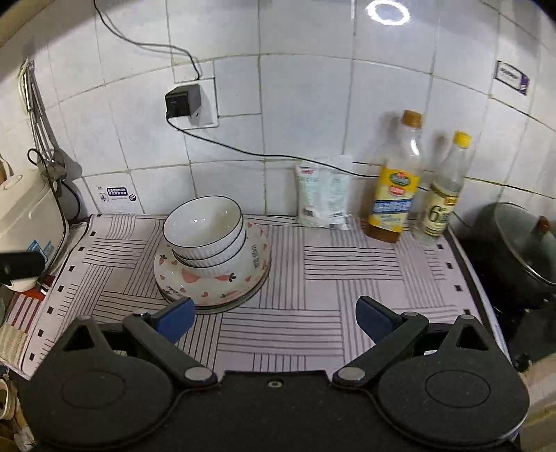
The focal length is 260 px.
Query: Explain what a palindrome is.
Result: A palindrome is a word or phrase that reads the same forwards and backwards.
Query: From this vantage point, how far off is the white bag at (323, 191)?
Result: 45.5 cm.
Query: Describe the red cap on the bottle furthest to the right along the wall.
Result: That cap is yellow, not red.
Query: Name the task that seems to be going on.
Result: Possibly handling or stacking dishes
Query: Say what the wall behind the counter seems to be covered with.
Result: It seems to be covered with glossy ceramic tiles.
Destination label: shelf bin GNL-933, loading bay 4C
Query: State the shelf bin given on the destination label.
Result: GNL-933
